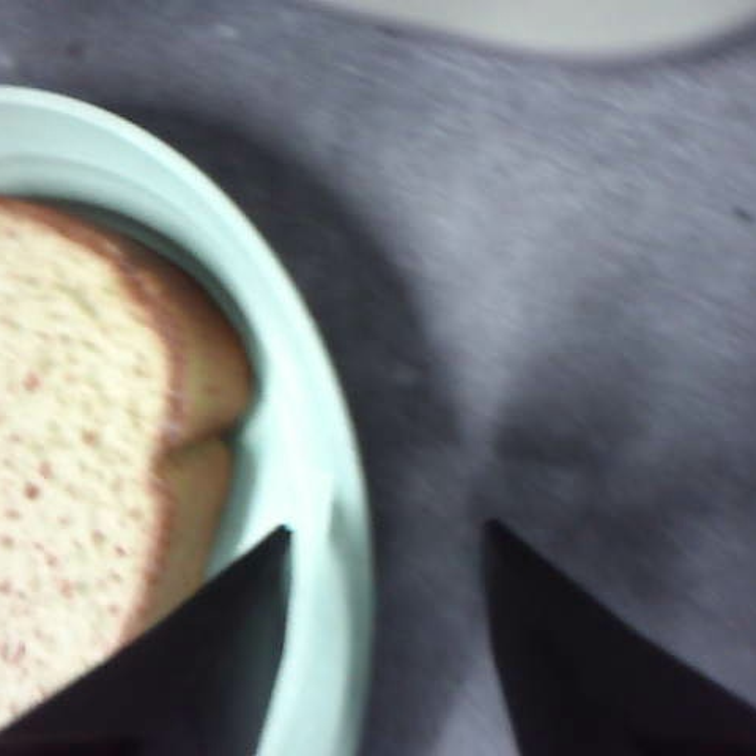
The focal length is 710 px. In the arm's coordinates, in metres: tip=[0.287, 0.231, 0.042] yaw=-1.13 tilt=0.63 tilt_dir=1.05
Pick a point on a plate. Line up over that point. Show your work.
Plate: pixel (317, 457)
Where the gripper would land: (416, 539)
Offset right in the picture ≈ -0.016 m
Offset up in the picture ≈ 0.015 m
Picture right, in the arm's axes = (cos(yaw), sin(yaw)) = (cos(-1.13), sin(-1.13)) = (0.427, -0.904)
Picture up, in the arm's axes = (-sin(yaw), cos(yaw)) = (0.904, 0.427)
Move = offset right × picture right + offset up × picture up = -0.016 × (0.427, -0.904) + 0.015 × (0.904, 0.427) = (0.007, 0.021) m
Target = tip + move = (0.287, 0.231) + (0.007, 0.021) = (0.294, 0.252) m
Length of the move = √(0.007² + 0.021²) = 0.022 m
Already lined up (within 0.02 m)? 0.022 ≥ 0.02, so no
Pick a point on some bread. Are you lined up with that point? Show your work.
Bread: pixel (11, 457)
Where the gripper would land: (416, 539)
Offset right in the picture ≈ -0.076 m
Offset up in the picture ≈ 0.015 m
Picture right, in the arm's axes = (cos(yaw), sin(yaw)) = (cos(-1.13), sin(-1.13)) = (0.427, -0.904)
Picture up, in the arm's axes = (-sin(yaw), cos(yaw)) = (0.904, 0.427)
Move = offset right × picture right + offset up × picture up = -0.076 × (0.427, -0.904) + 0.015 × (0.904, 0.427) = (-0.019, 0.075) m
Target = tip + move = (0.287, 0.231) + (-0.019, 0.075) = (0.268, 0.306) m
Length of the move = √((-0.019)² + 0.075²) = 0.077 m
Lined up (within 0.02 m)? 0.077 ≥ 0.02, so no
